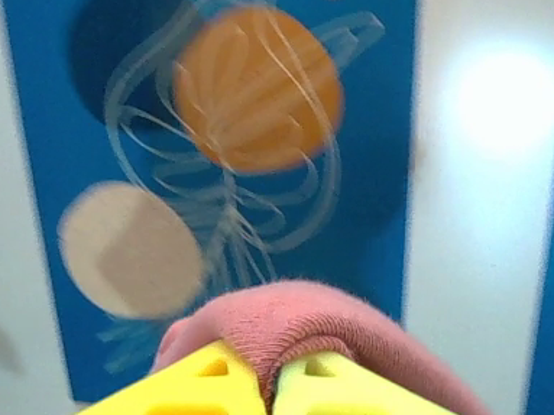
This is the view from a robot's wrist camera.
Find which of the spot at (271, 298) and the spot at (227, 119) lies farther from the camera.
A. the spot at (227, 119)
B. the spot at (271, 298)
A. the spot at (227, 119)
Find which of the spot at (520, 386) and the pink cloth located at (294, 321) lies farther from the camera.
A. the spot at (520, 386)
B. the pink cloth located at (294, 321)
A. the spot at (520, 386)
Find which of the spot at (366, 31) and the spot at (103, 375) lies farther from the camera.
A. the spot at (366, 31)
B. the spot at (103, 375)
B. the spot at (103, 375)
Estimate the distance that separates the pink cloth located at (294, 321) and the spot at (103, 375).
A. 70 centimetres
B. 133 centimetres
A. 70 centimetres
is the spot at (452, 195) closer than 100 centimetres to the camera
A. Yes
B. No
A. Yes
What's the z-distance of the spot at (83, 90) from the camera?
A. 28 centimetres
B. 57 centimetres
B. 57 centimetres
